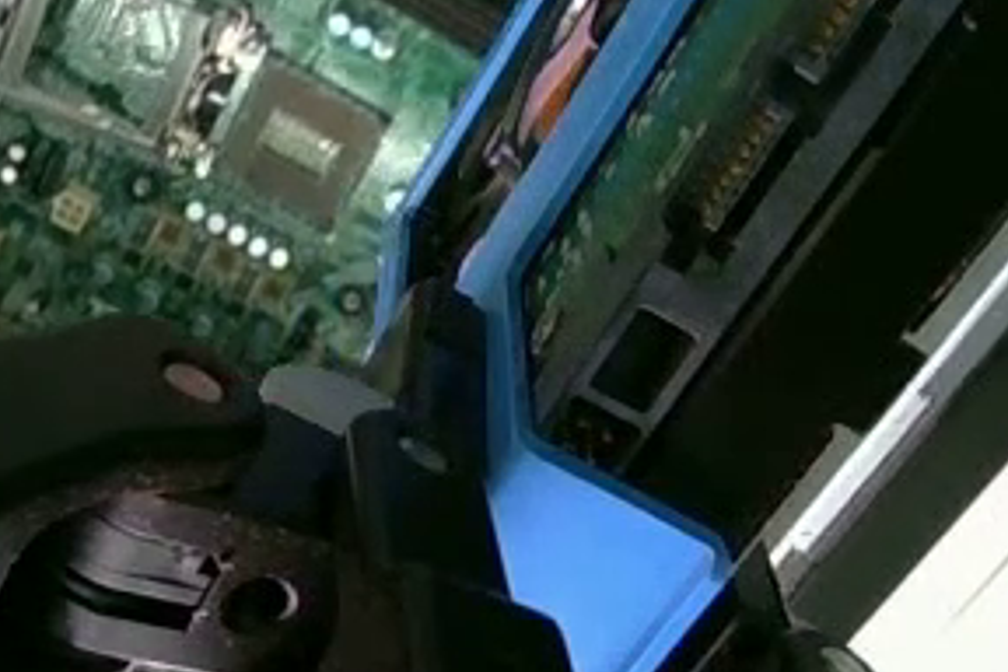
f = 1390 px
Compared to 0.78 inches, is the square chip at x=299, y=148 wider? Yes
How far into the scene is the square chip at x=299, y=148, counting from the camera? In camera coordinates, the square chip at x=299, y=148 has a depth of 42.5 centimeters.
